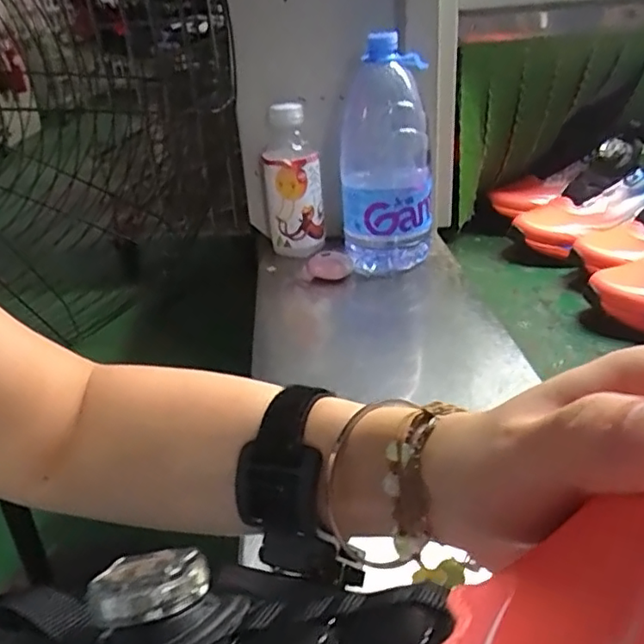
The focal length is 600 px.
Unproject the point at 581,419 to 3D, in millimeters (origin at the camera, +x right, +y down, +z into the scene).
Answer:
(50, 19, 116)

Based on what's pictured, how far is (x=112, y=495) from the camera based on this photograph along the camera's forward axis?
26.9cm

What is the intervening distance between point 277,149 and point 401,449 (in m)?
0.569

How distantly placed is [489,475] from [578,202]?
27.31 inches

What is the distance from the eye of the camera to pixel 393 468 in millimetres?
202

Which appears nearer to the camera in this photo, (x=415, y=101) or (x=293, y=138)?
(x=415, y=101)

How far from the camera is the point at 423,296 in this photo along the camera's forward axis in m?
0.663

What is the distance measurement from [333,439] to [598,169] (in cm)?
66.1

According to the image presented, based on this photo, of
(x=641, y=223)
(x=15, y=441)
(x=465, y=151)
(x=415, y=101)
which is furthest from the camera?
(x=465, y=151)

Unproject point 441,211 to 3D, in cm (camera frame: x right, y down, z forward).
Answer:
(15.5, -14.4, 77.9)

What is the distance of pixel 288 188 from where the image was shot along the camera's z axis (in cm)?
70.4

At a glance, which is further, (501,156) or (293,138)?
(501,156)

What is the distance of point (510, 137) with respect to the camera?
0.796 metres

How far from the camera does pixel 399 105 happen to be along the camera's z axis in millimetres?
616

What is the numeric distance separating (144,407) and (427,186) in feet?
1.586

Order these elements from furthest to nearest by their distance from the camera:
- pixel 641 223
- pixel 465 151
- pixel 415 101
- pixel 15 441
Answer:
pixel 465 151 > pixel 641 223 > pixel 415 101 > pixel 15 441

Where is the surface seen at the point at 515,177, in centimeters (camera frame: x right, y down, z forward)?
(28.1, -21.0, 87.3)

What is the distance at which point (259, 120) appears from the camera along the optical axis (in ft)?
2.332

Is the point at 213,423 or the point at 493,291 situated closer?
the point at 213,423

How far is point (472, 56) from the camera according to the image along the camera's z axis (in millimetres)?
725

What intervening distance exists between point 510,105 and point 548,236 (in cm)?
17.7

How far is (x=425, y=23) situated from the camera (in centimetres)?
65.0

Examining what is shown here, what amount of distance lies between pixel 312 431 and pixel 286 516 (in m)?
0.033
